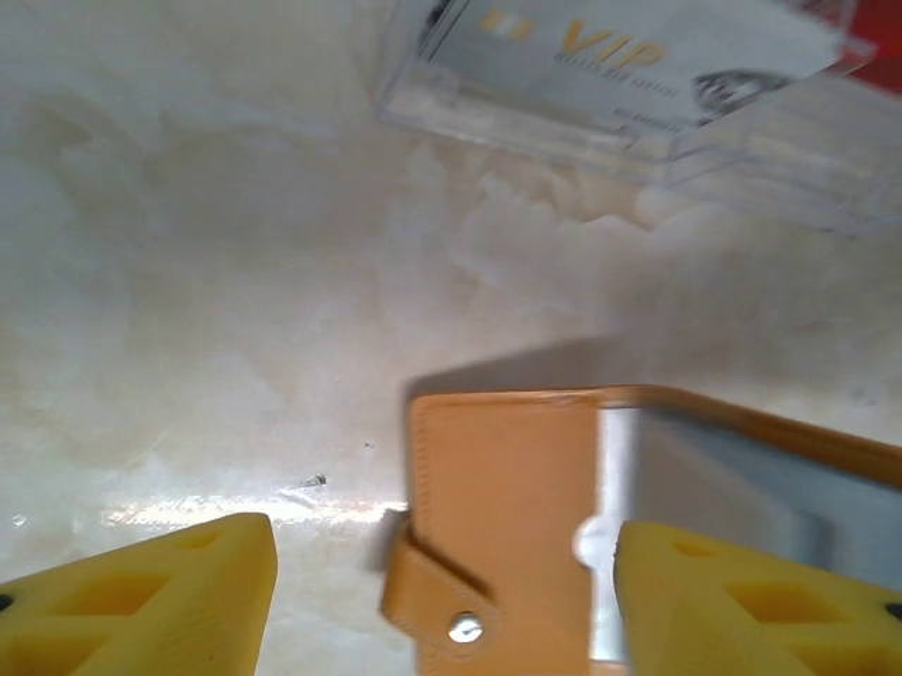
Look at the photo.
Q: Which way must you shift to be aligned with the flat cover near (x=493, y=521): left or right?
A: Right
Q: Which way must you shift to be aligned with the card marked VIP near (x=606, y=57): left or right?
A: Right
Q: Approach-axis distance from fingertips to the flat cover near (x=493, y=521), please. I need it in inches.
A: 2.6 in
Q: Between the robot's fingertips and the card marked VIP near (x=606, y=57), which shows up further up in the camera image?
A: The card marked VIP near (x=606, y=57)
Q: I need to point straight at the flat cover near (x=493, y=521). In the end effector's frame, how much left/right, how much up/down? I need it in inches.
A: 0.6 in right; 2.3 in down
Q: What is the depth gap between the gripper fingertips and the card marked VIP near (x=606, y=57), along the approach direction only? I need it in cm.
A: 8.4 cm
